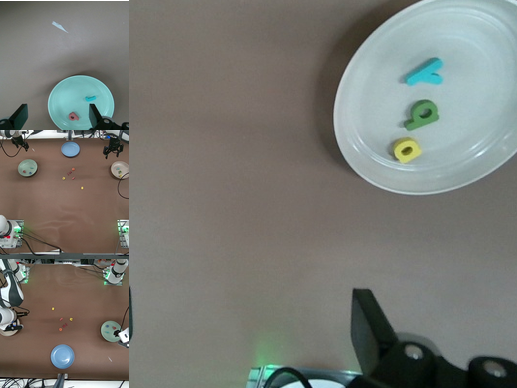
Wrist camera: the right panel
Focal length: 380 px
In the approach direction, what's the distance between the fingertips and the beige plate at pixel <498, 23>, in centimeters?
16.7cm from the fingertips.
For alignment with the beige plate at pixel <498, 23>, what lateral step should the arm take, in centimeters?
20.6cm to the right.
